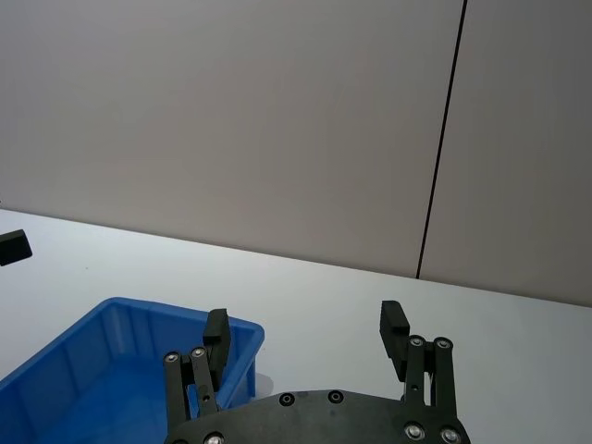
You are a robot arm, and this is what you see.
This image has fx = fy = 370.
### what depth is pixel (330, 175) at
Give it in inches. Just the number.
21.7

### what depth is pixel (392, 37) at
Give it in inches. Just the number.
18.1

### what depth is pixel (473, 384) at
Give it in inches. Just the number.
14.8

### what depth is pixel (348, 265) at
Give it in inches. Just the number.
23.4

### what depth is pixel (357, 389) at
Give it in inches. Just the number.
14.6

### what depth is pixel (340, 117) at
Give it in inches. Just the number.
20.3

